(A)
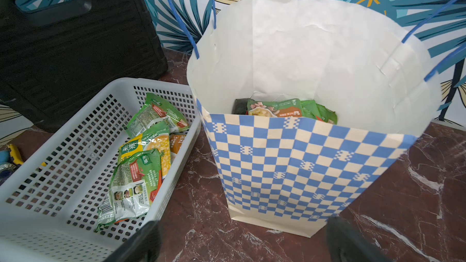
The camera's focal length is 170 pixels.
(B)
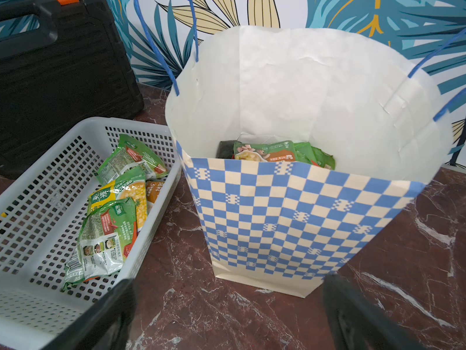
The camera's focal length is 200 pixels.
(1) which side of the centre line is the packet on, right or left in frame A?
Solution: left
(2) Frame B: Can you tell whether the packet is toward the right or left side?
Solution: left
